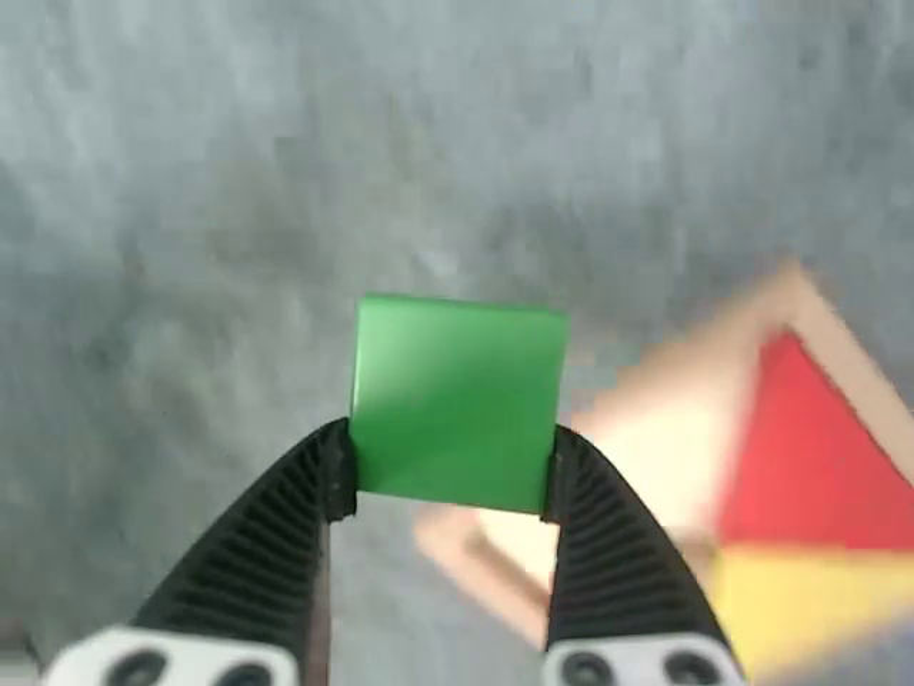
Q1. From the camera's view, is the claim 'the green square at x=454, y=389 is not right of the large red triangle at x=817, y=485' mistaken?
A1. no

Q2. If one person said the yellow triangle at x=789, y=606 is left of the green square at x=454, y=389 and another said the green square at x=454, y=389 is left of the yellow triangle at x=789, y=606, which claim would be wrong, the first claim or the second claim?
A2. the first claim

Q3. If the green square at x=454, y=389 were put where the yellow triangle at x=789, y=606 is and the yellow triangle at x=789, y=606 where the green square at x=454, y=389 is, would the yellow triangle at x=789, y=606 be moving away from the camera?
A3. no

Q4. Would the large red triangle at x=817, y=485 be on the left or right hand side of a person facing the camera head-on?
A4. left

Q5. If a hand at the photo's centre retreats from the yellow triangle at x=789, y=606, does it go right or left?
A5. left

